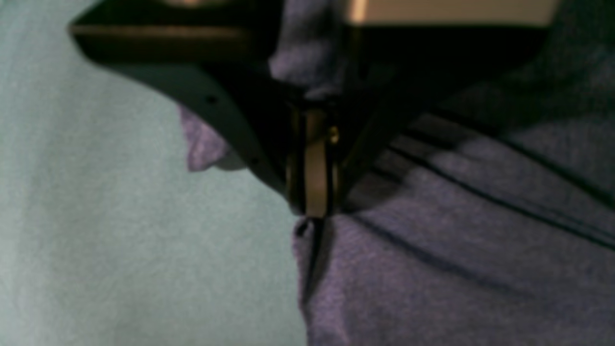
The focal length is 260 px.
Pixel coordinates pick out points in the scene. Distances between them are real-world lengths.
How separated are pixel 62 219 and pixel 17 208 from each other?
38 millimetres

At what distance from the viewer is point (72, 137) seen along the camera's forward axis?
0.144 m

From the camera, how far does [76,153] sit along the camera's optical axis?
0.469ft

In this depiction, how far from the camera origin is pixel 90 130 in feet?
0.466

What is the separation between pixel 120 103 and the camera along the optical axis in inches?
5.49

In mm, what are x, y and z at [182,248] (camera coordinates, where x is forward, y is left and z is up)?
(129, 63, -38)

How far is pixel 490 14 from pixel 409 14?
11 mm

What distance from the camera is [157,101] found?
13.6 cm

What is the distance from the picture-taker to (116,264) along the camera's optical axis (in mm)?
135

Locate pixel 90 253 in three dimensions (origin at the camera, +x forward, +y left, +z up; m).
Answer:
(0.139, 0.116, -0.043)

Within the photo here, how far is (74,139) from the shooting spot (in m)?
0.144

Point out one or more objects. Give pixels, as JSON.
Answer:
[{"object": "T-shirt", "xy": [432, 268]}]

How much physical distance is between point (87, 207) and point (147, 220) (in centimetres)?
3.7

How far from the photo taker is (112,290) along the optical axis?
0.135m

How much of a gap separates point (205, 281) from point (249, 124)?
9.7 centimetres
